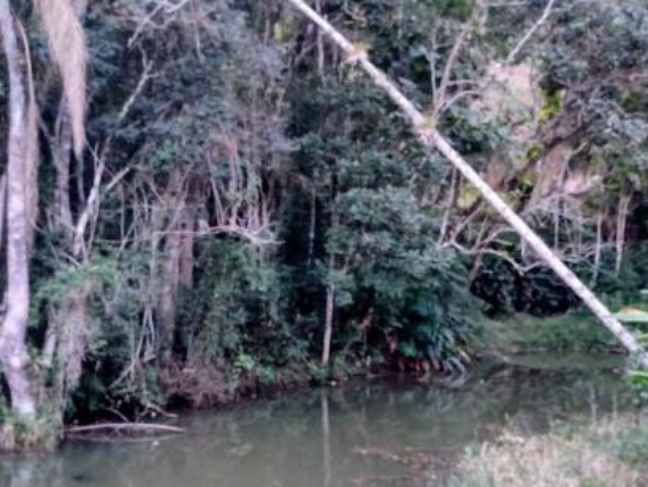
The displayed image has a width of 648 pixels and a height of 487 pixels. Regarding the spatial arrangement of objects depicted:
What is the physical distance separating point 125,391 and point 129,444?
1.23 metres

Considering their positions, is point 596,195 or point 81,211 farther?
point 596,195

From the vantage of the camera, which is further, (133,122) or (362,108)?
(362,108)

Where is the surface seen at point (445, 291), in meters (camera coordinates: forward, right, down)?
(18.75, 2.24, 0.87)

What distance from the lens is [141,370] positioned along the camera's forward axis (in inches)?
539

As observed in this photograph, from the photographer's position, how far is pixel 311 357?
17229mm

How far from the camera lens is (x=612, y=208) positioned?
951 inches

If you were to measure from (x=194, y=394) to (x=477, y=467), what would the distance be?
706 cm

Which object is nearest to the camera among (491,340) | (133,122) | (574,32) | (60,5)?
(60,5)

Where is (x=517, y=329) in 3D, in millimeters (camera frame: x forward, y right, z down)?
(21815, 4146, 1833)

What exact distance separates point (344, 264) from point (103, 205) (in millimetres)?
4614

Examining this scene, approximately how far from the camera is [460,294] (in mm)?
19248

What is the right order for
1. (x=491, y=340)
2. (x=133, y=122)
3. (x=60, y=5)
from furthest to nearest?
(x=491, y=340), (x=133, y=122), (x=60, y=5)

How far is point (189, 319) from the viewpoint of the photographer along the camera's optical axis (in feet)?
49.5

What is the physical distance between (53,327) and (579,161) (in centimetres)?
1060

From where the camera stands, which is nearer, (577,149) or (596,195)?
(577,149)

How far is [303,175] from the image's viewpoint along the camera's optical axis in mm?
17031

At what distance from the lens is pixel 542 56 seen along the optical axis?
16.5m

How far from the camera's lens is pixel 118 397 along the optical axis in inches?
534

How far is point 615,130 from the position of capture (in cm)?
1675

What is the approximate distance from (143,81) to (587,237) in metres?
12.4

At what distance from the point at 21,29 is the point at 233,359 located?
587 cm

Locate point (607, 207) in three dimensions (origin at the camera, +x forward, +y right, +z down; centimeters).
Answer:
(2364, 658, -85)
